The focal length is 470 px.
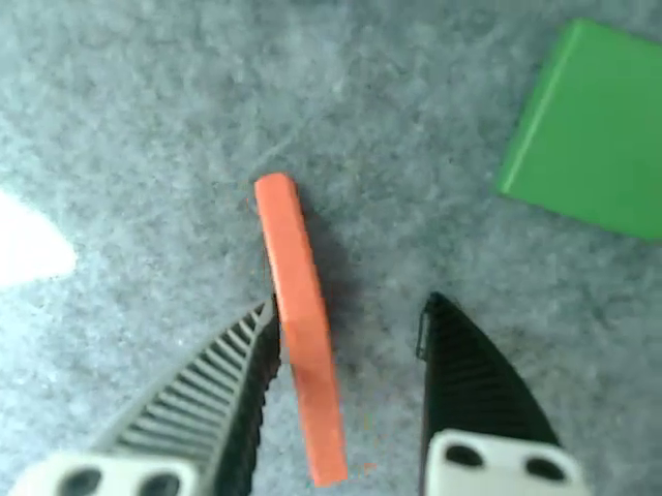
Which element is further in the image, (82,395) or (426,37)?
(82,395)

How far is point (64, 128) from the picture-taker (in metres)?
0.098

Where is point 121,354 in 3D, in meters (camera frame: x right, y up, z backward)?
(-0.051, -0.029, -0.121)

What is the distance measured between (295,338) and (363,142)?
45 millimetres

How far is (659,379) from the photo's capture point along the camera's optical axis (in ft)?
0.407

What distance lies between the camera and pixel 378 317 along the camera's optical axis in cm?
11.5

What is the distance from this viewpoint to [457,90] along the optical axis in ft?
0.316

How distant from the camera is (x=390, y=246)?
108 mm

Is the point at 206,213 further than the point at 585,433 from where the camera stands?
No

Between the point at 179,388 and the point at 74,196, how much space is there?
0.158 ft

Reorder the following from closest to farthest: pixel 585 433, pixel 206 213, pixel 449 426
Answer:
pixel 449 426, pixel 206 213, pixel 585 433

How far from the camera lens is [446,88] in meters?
0.096

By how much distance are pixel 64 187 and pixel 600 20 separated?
0.378 feet

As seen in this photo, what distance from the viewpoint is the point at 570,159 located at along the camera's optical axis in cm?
9.5

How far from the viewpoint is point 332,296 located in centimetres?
11.4

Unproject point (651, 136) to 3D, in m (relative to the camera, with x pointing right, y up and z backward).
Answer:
(0.066, 0.021, -0.093)

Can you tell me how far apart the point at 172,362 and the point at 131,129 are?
5.9 cm
